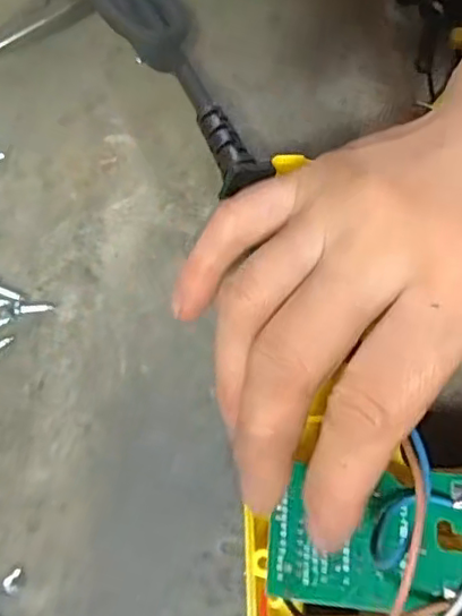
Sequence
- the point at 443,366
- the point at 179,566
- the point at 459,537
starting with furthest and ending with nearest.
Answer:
the point at 179,566 → the point at 459,537 → the point at 443,366

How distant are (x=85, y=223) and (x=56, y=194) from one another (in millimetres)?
19

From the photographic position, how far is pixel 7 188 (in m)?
0.258

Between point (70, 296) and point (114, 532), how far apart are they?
0.266 ft

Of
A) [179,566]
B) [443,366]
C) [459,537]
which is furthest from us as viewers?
[179,566]

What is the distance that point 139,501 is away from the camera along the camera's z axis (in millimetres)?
230

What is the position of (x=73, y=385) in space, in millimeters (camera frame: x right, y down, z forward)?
(-56, 25, 240)

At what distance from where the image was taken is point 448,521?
0.181m

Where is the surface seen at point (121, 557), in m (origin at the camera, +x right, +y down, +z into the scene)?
(-0.034, 0.076, 0.227)

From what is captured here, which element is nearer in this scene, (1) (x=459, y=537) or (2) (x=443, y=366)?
(2) (x=443, y=366)

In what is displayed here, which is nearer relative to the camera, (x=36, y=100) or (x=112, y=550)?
(x=112, y=550)

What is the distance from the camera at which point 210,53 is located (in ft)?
0.865

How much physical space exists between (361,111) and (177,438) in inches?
5.59

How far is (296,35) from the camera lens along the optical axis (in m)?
0.266

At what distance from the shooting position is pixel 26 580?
227mm

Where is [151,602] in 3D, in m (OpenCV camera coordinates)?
(-0.024, 0.088, 0.224)

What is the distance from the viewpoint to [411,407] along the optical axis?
0.500 ft

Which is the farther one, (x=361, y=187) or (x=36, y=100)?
(x=36, y=100)

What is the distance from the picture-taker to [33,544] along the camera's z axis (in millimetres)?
230

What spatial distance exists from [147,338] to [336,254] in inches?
3.92

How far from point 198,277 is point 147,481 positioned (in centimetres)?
7.6

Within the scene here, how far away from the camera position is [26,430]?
0.239 metres

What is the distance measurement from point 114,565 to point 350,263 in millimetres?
130
